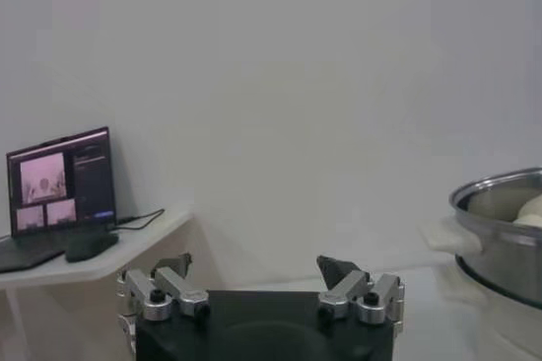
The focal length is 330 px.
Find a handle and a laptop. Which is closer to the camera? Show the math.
Handle: pixel (448, 238), depth ≈ 33.6 cm
Laptop: pixel (62, 210), depth ≈ 87.2 cm
Compare the depths: 33.6 < 87.2
Answer: handle
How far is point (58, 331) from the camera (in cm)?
96.7
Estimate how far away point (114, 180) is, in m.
0.877
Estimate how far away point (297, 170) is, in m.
0.741
